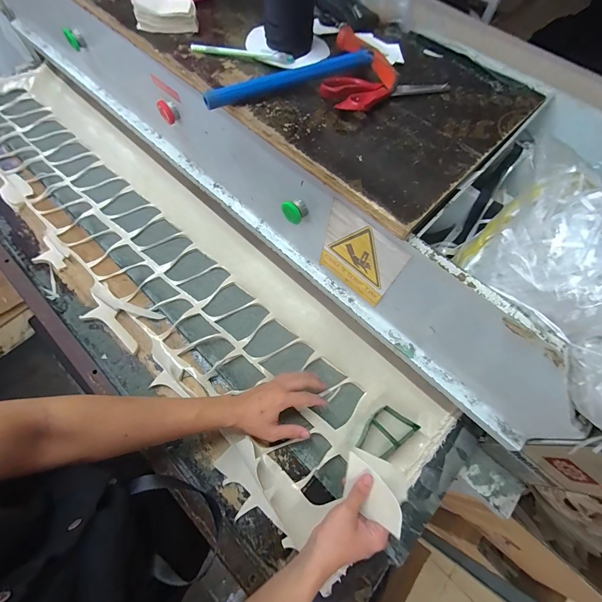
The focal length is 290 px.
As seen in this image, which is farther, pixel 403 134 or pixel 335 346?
pixel 335 346

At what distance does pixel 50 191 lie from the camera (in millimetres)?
760

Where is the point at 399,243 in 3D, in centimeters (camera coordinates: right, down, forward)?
(11.9, -6.9, 35.5)

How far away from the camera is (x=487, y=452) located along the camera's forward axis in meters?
0.563

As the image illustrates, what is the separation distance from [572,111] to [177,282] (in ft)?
2.596

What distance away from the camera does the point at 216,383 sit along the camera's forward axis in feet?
1.861

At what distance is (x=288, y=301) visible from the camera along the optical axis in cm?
63.4

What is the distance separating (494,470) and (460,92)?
0.673 metres

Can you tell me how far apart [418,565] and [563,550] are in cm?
42.8

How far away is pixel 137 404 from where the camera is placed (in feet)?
1.325

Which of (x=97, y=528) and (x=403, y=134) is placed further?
(x=403, y=134)

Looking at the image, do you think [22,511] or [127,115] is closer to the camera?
[22,511]

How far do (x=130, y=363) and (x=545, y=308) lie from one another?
656 millimetres

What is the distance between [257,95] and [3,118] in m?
0.993

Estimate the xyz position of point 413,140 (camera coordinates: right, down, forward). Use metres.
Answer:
(0.157, -0.223, 0.409)

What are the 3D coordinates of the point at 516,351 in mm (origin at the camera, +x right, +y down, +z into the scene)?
(385, 89, 525)

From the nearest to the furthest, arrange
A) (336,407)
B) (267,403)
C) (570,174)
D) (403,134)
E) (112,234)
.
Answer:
(570,174), (403,134), (267,403), (336,407), (112,234)

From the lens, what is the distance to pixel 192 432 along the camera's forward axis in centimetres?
43.8

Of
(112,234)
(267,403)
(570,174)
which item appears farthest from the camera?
(112,234)

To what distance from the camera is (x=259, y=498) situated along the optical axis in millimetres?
486

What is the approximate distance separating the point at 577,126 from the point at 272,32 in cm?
52.9

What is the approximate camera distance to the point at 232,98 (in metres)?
0.402

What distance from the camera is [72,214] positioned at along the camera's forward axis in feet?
2.398
